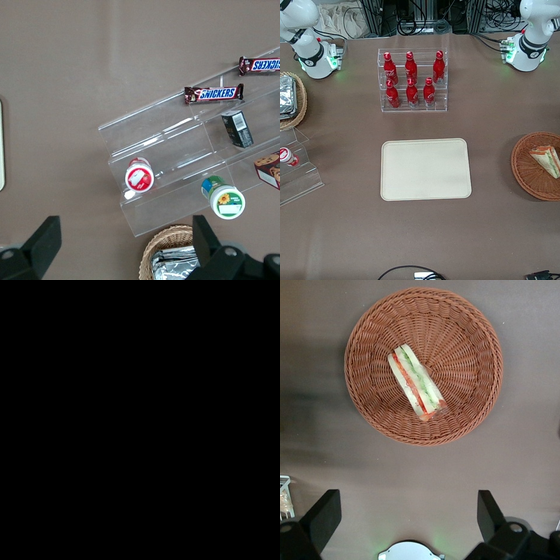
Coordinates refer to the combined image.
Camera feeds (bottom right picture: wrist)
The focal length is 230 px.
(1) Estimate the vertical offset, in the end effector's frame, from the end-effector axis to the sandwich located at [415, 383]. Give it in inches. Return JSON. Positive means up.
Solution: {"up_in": 2.9}
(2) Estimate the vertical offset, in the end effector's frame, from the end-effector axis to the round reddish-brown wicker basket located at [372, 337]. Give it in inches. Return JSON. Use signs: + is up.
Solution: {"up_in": 6.2}
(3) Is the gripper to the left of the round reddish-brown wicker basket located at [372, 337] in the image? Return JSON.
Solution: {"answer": false}
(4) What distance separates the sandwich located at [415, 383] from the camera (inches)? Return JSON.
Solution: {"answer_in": 15.9}
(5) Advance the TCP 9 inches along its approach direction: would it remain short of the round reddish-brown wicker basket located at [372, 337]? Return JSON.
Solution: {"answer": true}
